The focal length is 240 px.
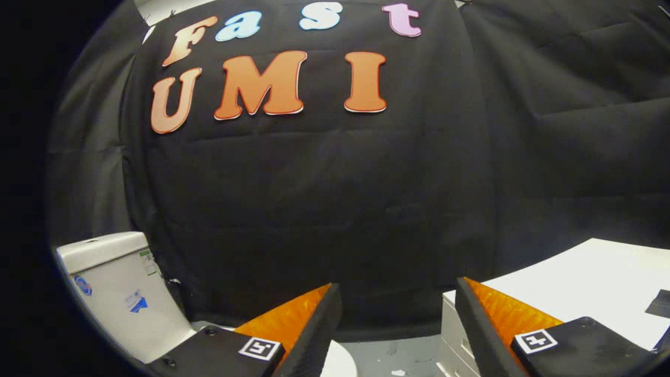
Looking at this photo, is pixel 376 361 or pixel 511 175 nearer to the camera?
pixel 376 361

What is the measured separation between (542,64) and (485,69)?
1.072 feet

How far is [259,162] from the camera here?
3.112 feet

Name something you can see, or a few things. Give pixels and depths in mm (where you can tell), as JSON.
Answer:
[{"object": "toilet tank", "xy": [118, 287]}, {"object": "black cloth wall", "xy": [361, 207], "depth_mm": 981}, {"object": "grey floor", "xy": [404, 376]}]

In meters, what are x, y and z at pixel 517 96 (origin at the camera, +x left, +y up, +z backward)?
(-0.839, 0.525, -0.841)

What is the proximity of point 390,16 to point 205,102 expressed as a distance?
3.491ft

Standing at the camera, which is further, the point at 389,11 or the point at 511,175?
the point at 389,11

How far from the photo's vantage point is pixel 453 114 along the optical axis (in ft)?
3.19

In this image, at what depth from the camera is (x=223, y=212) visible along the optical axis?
96.0 cm

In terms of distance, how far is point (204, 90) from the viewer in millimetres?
918

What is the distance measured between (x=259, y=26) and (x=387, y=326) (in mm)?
1830

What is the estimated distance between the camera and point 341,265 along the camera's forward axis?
3.227 ft

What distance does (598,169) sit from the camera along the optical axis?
1.695ft

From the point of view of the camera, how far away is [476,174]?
94.5 centimetres

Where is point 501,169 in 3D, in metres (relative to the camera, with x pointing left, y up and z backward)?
(-0.750, 0.101, -0.920)

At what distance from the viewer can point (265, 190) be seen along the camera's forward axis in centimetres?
95.4

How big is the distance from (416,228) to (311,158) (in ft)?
1.81
